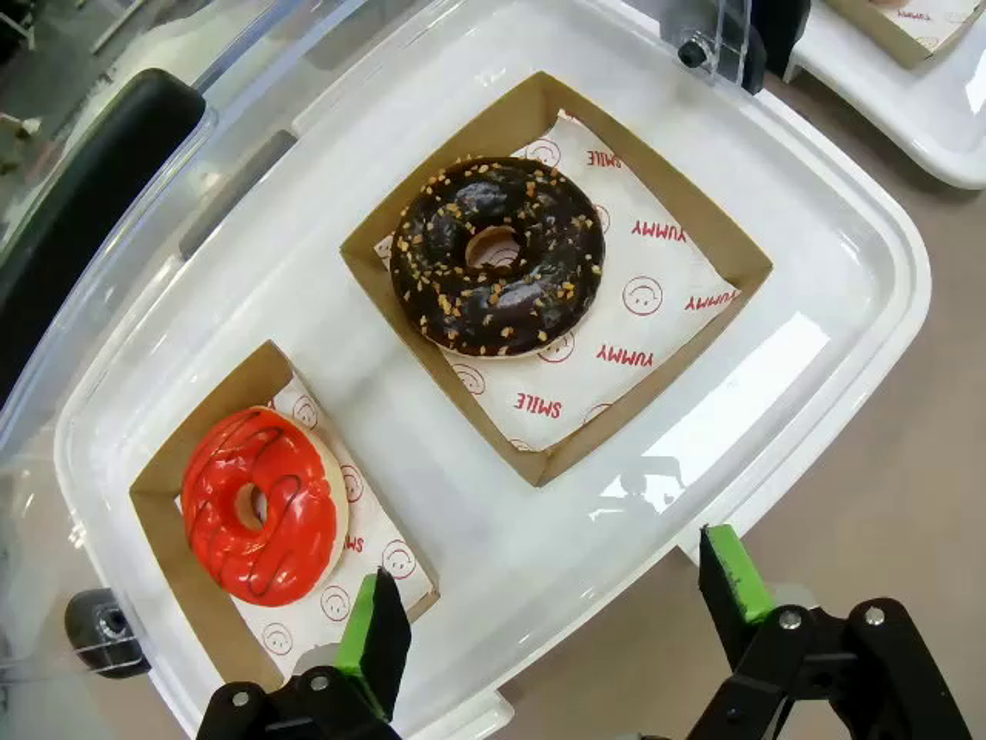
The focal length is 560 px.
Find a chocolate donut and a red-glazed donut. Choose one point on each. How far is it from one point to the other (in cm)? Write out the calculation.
Chocolate donut: pixel (487, 309), depth ≈ 21.6 cm
Red-glazed donut: pixel (268, 563), depth ≈ 23.0 cm
Gap across the image ≈ 14.8 cm
Depth gap = 23.0 - 21.6 = 1.4 cm
Total distance = sqrt(gap across the image^2 + depth gap^2) = sqrt(14.8^2 + 1.4^2) = 14.9 cm
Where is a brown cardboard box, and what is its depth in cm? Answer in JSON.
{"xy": [526, 111], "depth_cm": 23.9}
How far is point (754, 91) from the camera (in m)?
0.21
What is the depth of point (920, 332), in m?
0.21
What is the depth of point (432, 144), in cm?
27.3
